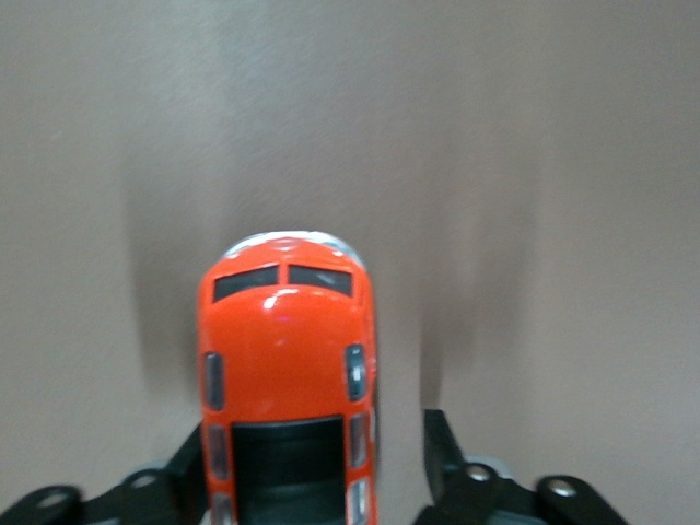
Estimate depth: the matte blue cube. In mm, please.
I can't find the matte blue cube in this picture.
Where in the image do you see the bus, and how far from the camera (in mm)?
<286, 350>, 108 millimetres
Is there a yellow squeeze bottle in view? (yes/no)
No
